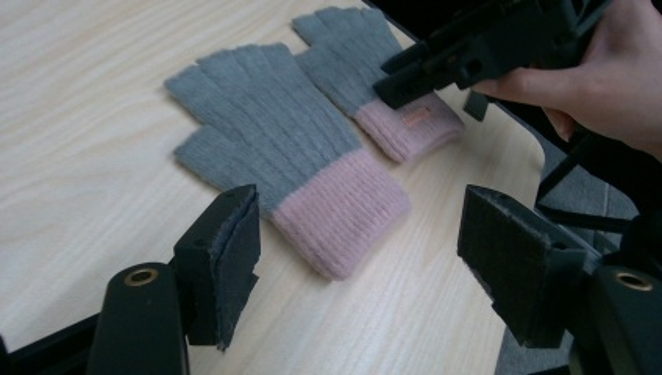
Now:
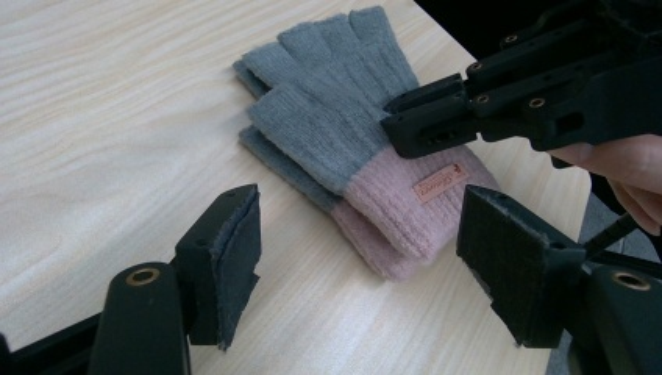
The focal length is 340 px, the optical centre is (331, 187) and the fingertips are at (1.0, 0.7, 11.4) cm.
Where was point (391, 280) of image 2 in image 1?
[334, 279]
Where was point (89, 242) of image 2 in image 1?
[23, 279]
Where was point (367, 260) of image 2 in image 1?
[310, 262]
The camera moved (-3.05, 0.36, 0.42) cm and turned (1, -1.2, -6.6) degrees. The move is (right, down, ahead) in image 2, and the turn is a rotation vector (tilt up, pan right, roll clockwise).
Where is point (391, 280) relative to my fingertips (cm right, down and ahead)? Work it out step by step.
In image 1: (334, 279)
Lens distortion: small
With the camera's turn undone = (334, 279) rotated by (-1, 1.2, 6.6) degrees = (330, 286)
Parallax in x = 330 − 391 = -61 px
Pixels from centre = 330 − 331 = -1 px
Depth = (focal length × move right − pixels from centre × move ahead) / parallax = (340 × (-3.05) − (-1) × 0.42) / (-61) = (-1037 − (-0.42)) / (-61) = -1036.58 / (-61) = 17.0 cm
Right of the camera = (x − centre x) × depth / focal length = (391 − 331) × 17.0 / 340 = 3.0 cm
Down from the camera = (y − centre y) × depth / focal length = (280 − 187) × 17.0 / 340 = 4.7 cm
From the fingertips = (right, down, depth) − fingertips = (3.0, 4.7, 17.0) − (1.0, 0.7, 11.4) = (2.0, 4.0, 5.6) cm
Would the fingertips close on that exact spot? no
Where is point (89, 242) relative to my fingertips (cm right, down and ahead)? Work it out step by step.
In image 1: (23, 279)
Lens distortion: small
With the camera's turn undone = (23, 279) rotated by (-1, 1.2, 6.6) degrees = (26, 248)
Parallax in x = 26 − 89 = -63 px
Pixels from centre = 26 − 331 = -305 px
Depth = (focal length × move right − pixels from centre × move ahead) / parallax = (340 × (-3.05) − (-305) × 0.42) / (-63) = (-1037 − (-128.1)) / (-63) = -908.9 / (-63) = 14.4 cm
Right of the camera = (x − centre x) × depth / focal length = (89 − 331) × 14.4 / 340 = -10.2 cm
Down from the camera = (y − centre y) × depth / focal length = (242 − 187) × 14.4 / 340 = 2.3 cm
From the fingertips = (right, down, depth) − fingertips = (-10.2, 2.3, 14.4) − (1.0, 0.7, 11.4) = (-11.2, 1.6, 3.0) cm
Would the fingertips close on that exact spot? no
